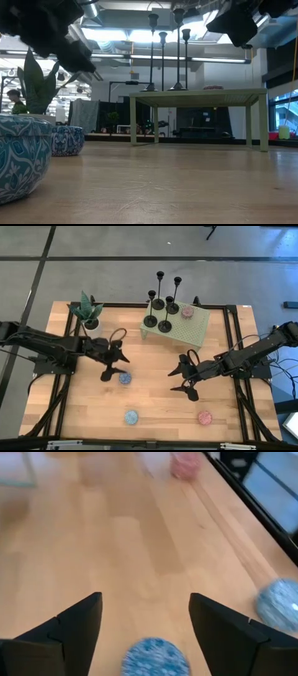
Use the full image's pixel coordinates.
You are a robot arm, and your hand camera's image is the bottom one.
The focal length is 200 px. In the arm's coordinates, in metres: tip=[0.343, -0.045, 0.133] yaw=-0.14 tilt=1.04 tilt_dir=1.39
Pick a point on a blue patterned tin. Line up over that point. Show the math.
Blue patterned tin: pixel (155, 657)
Going straight down, the gripper lands at: (130, 656)
Gap right in the image ≈ 0.025 m
Gap up in the image ≈ 0.000 m
Image right, in the arm's axes = (cos(yaw), sin(yaw)) = (cos(-0.14), sin(-0.14)) = (0.990, -0.140)
Image up, in the arm's axes = (-sin(yaw), cos(yaw)) = (0.140, 0.990)
Move = gap right · image right + gap up · image up = 0.025 · (0.990, -0.140) + 0.000 · (0.140, 0.990) = (0.025, -0.004) m
Goal = tip + move = (0.343, -0.045) + (0.025, -0.004) = (0.368, -0.049) m
Distance to move = √(0.025² + (-0.004)²) = 0.025 m
Already lined up (within 0.02 m)? 0.025 ≥ 0.02, so no
